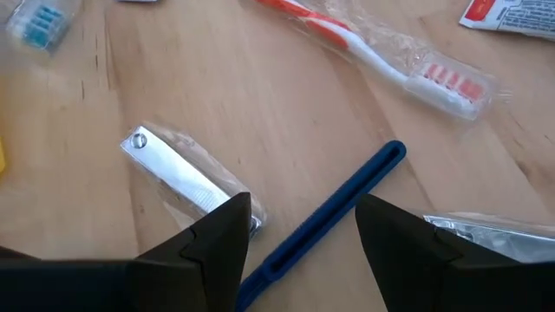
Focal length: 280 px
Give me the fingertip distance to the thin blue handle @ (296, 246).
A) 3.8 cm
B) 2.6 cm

B)

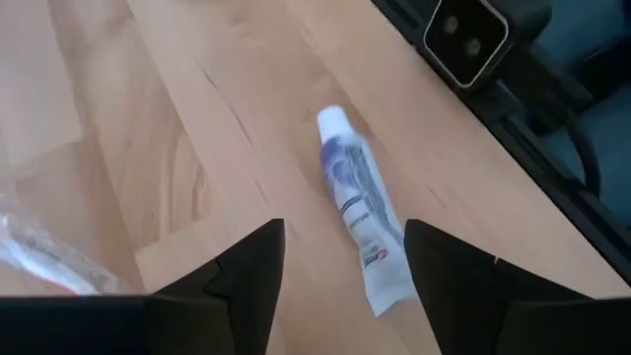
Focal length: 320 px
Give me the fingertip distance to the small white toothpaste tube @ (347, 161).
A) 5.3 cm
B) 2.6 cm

A)

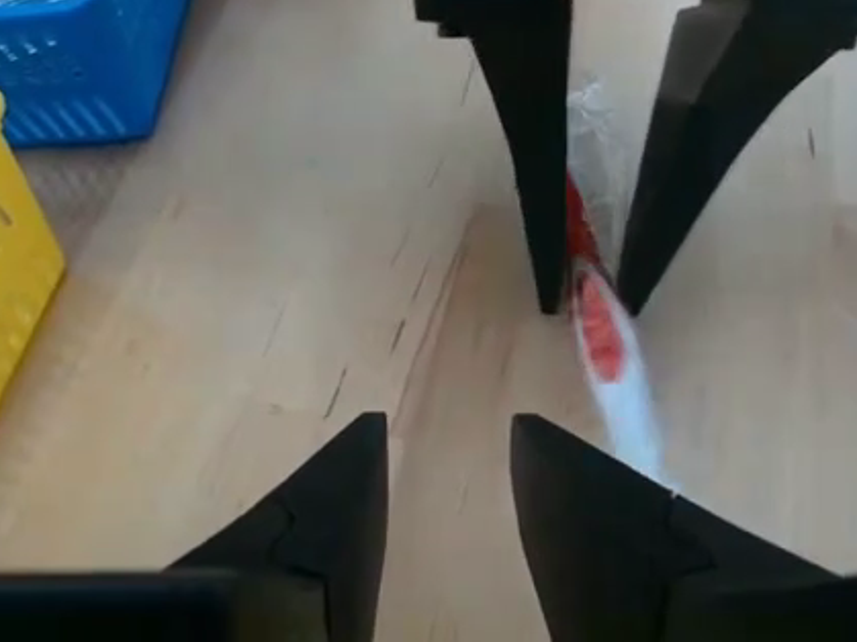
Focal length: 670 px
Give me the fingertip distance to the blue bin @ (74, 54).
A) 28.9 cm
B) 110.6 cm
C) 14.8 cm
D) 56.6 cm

C)

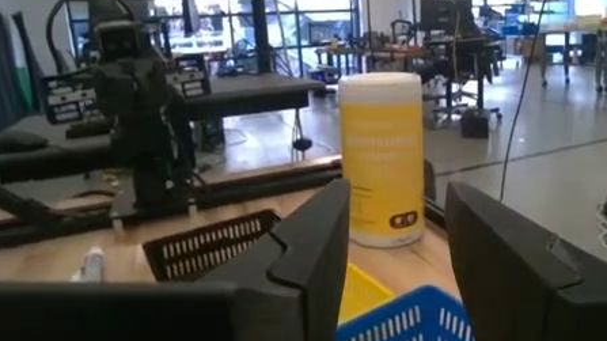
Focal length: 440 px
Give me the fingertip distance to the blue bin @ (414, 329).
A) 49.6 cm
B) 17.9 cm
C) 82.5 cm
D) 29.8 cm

D)

